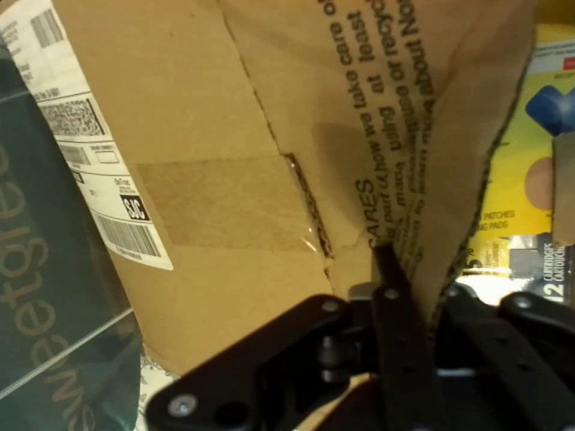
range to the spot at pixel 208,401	0.09 m
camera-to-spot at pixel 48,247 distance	0.36 m
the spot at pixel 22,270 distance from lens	0.35 m
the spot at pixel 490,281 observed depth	0.25 m
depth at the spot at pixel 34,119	0.35 m
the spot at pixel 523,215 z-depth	0.20 m
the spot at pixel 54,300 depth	0.37 m
